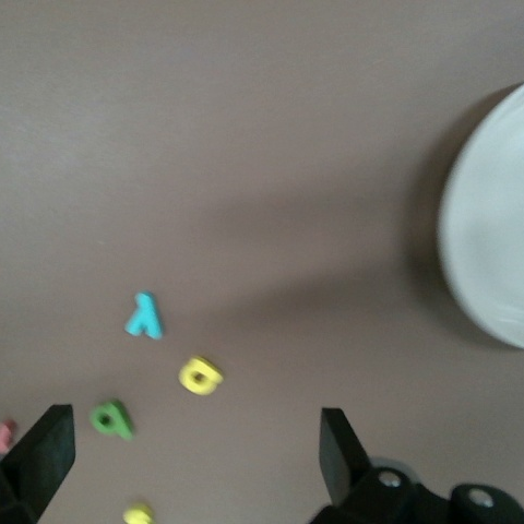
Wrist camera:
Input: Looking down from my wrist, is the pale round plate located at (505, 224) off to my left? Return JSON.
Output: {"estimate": false}
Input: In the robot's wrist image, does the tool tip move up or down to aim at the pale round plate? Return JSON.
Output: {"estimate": "up"}
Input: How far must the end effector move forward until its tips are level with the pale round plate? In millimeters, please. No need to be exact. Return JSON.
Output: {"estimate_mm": 140}
